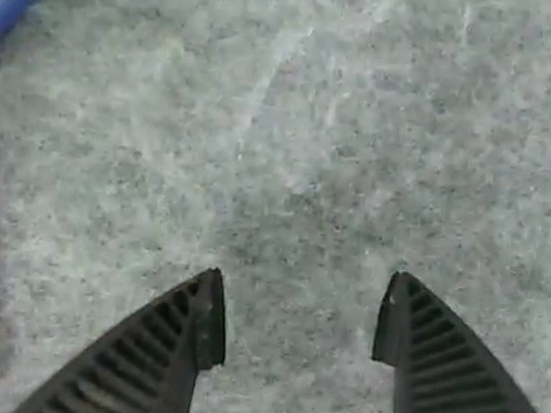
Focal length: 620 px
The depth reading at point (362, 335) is 16 centimeters.
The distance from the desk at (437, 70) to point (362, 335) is 7 centimeters.
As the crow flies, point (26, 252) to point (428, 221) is 10 centimeters.
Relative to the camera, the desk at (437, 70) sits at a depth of 16 centimeters.
